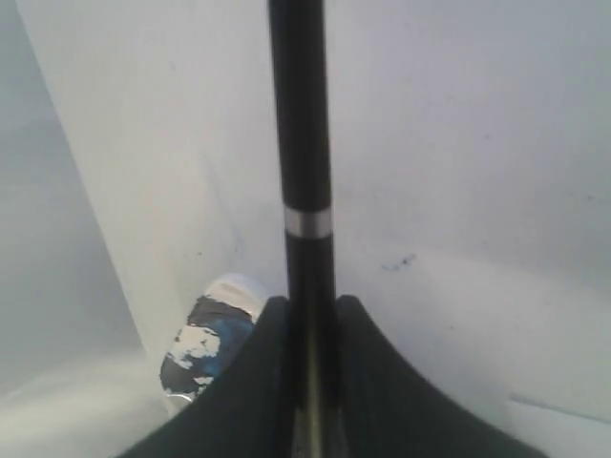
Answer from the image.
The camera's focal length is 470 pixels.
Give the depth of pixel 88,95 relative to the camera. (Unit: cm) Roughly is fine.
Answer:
31cm.
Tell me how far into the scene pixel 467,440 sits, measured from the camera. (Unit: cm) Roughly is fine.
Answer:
6cm.
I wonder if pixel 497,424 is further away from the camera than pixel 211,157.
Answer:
No.
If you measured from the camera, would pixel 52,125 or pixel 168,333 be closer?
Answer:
Pixel 168,333.
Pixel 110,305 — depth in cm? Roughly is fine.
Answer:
53cm.
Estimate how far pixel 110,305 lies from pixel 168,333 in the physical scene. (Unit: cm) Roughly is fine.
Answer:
19cm.
